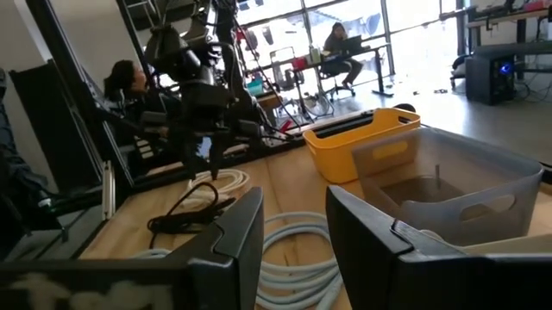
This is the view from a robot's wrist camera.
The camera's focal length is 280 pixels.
In gripper-forward terms, how far away is the yellow bin @ 330,149 from the tips in inches?

around 14.2 in

Give the straight-line distance between the grey translucent bin @ 447,182 and the tool tip. Report lengths in inches.

around 15.8 in

In the photo, does the yellow bin @ 330,149 appear to the left of the hand? Return a boolean.

false

